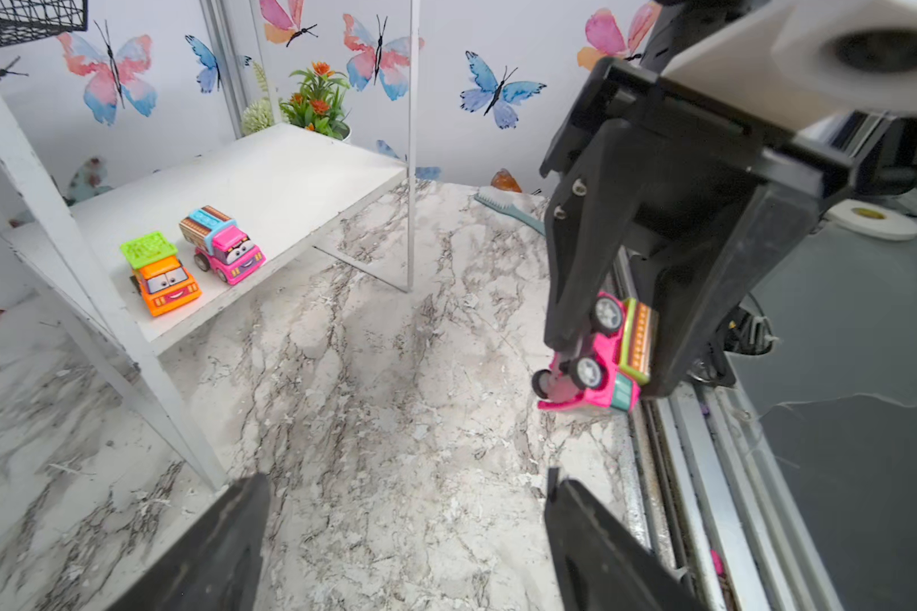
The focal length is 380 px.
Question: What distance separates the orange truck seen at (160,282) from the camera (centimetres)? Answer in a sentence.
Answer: The orange truck seen at (160,282) sits about 23.0 cm away.

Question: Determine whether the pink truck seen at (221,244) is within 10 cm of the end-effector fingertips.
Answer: No.

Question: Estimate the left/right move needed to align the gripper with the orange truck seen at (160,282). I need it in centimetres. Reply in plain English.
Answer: Roughly 14.7 cm to the left for the orange truck seen at (160,282).

